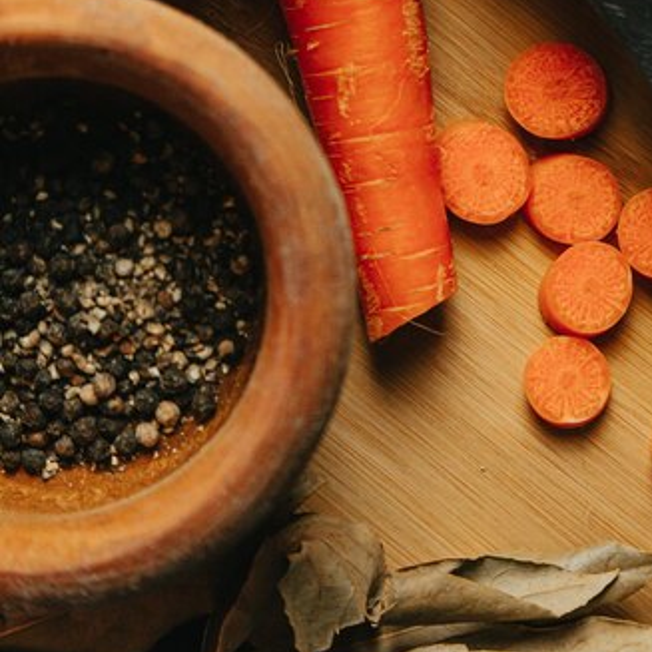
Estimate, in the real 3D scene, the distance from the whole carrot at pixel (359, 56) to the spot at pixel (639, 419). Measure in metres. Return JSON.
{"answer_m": 0.095}
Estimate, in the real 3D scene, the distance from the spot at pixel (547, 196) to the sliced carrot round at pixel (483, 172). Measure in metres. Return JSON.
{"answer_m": 0.014}
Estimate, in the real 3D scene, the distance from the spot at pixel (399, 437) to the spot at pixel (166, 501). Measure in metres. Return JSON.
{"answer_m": 0.083}
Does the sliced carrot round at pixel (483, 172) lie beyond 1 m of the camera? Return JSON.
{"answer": false}
